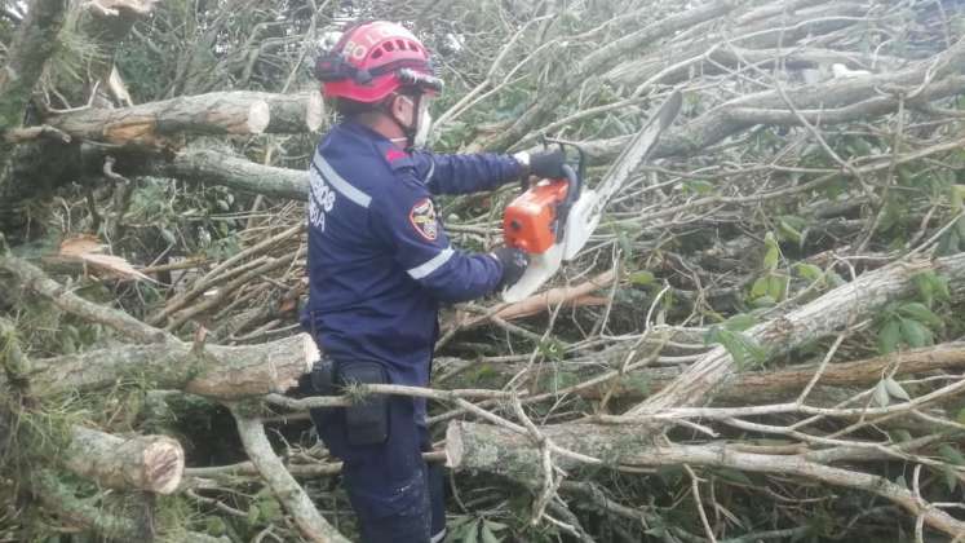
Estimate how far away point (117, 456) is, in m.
1.673
